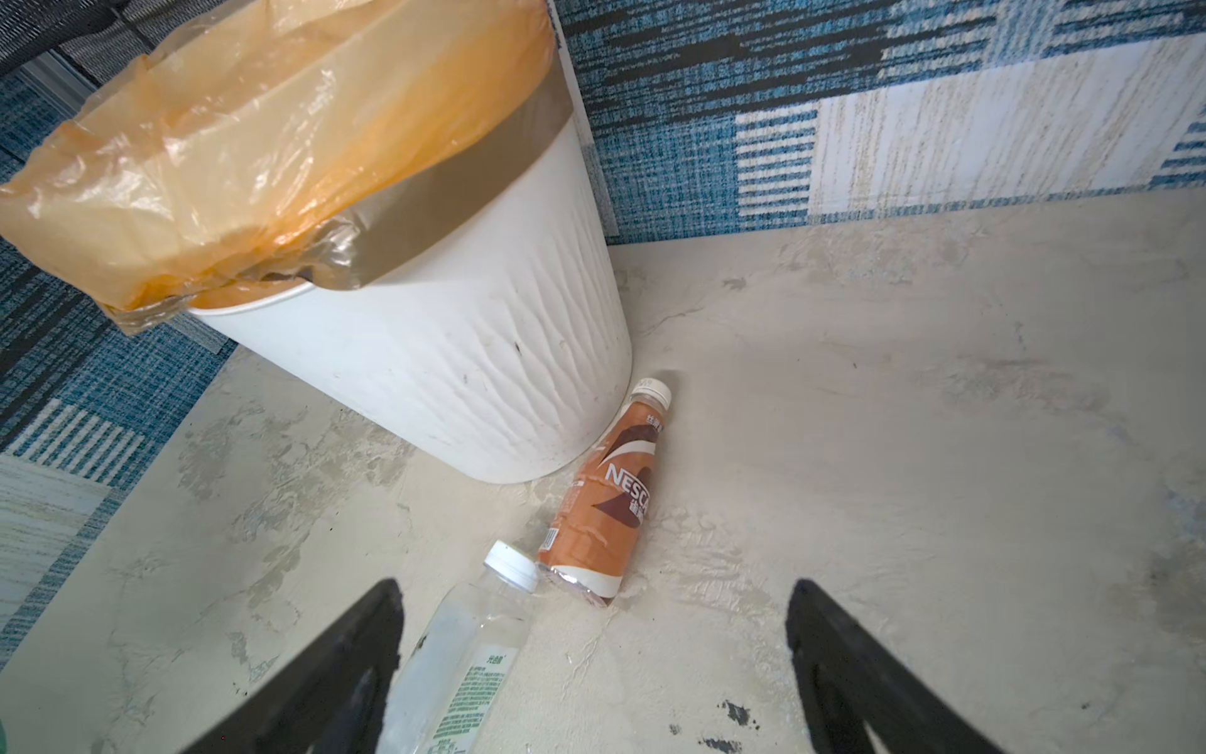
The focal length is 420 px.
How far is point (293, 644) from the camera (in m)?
0.36
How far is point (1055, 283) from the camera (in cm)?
32.6
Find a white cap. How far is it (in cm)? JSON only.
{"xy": [509, 561], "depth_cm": 28.7}
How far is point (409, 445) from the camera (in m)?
0.44
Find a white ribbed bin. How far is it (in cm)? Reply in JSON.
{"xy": [479, 352], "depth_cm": 23.1}
